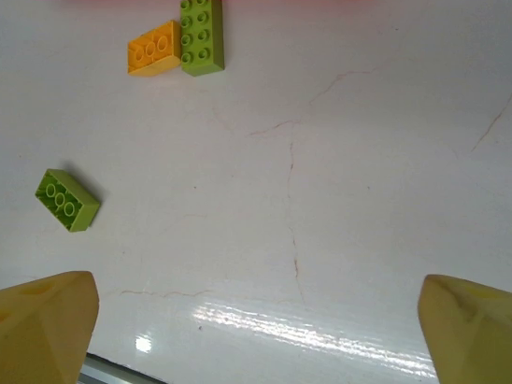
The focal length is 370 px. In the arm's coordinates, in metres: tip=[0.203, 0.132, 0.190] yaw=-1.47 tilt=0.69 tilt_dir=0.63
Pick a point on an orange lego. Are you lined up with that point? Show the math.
Orange lego: pixel (154, 49)
Going straight down, the gripper lands at: (358, 234)
Offset right in the picture ≈ -0.162 m
Offset up in the picture ≈ 0.153 m
Picture right, in the arm's axes = (cos(yaw), sin(yaw)) = (cos(-1.47), sin(-1.47)) = (0.101, -0.995)
Picture up, in the arm's axes = (-sin(yaw), cos(yaw)) = (0.995, 0.101)
Move = offset right · picture right + offset up · picture up = -0.162 · (0.101, -0.995) + 0.153 · (0.995, 0.101) = (0.136, 0.177) m
Goal = tip + move = (0.203, 0.132) + (0.136, 0.177) = (0.339, 0.309) m
Distance to move = √(0.136² + 0.177²) = 0.223 m
Lined up (within 0.02 m)? 0.223 ≥ 0.02, so no
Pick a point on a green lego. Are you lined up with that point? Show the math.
Green lego: pixel (201, 34)
Going straight down, the gripper lands at: (358, 234)
Offset right in the picture ≈ -0.118 m
Offset up in the picture ≈ 0.161 m
Picture right, in the arm's axes = (cos(yaw), sin(yaw)) = (cos(-1.47), sin(-1.47)) = (0.101, -0.995)
Picture up, in the arm's axes = (-sin(yaw), cos(yaw)) = (0.995, 0.101)
Move = offset right · picture right + offset up · picture up = -0.118 · (0.101, -0.995) + 0.161 · (0.995, 0.101) = (0.148, 0.134) m
Goal = tip + move = (0.203, 0.132) + (0.148, 0.134) = (0.351, 0.266) m
Distance to move = √(0.148² + 0.134²) = 0.200 m
Lined up (within 0.02 m)? 0.200 ≥ 0.02, so no
